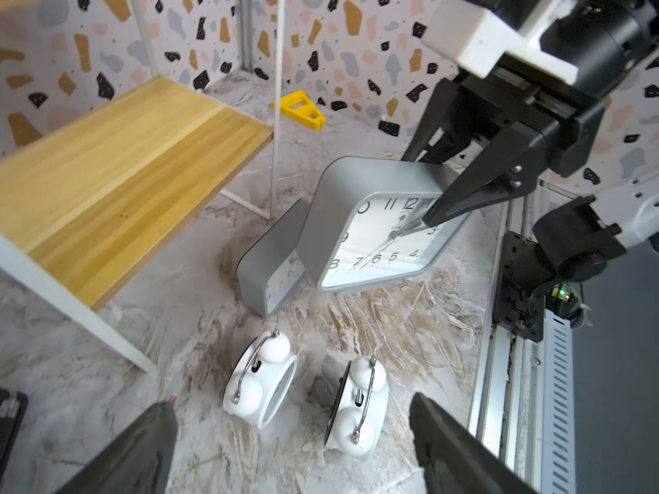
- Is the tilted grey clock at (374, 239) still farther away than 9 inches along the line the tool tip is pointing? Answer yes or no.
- no
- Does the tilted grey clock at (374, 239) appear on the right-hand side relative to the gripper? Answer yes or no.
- yes
